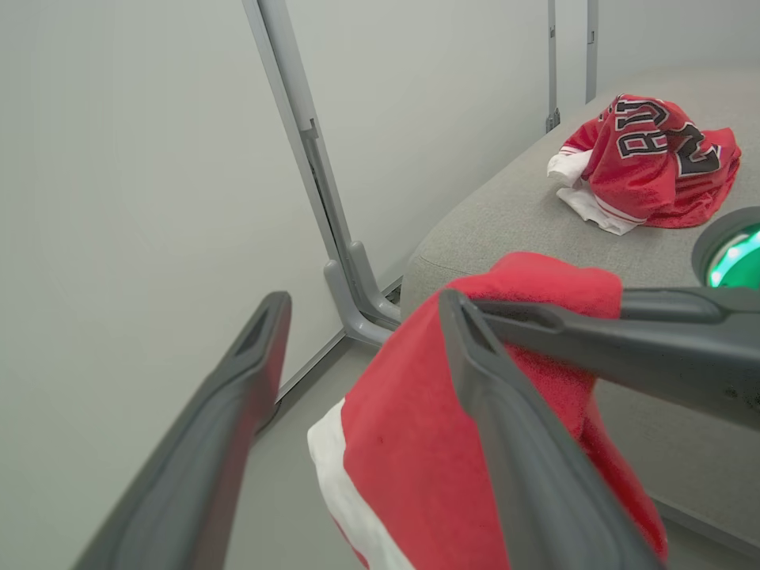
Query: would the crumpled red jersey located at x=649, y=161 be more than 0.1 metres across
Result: yes
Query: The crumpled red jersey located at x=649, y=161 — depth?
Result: approximately 14.6 inches
